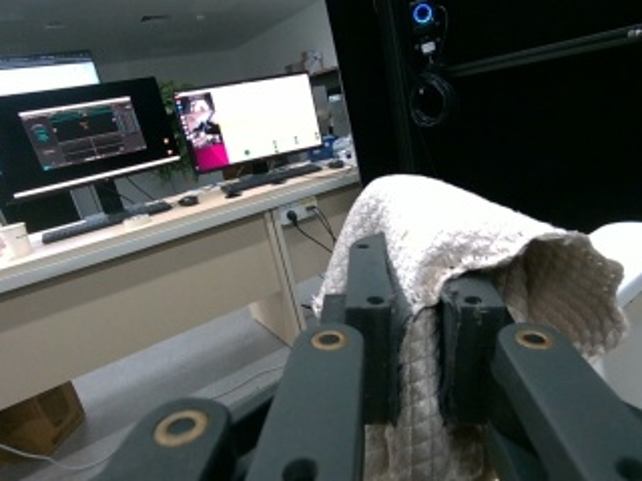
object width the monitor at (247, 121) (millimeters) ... 339
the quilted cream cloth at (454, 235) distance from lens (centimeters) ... 9
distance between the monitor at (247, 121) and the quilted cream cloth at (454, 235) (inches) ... 80
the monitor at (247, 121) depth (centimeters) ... 196
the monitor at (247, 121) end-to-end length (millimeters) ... 591
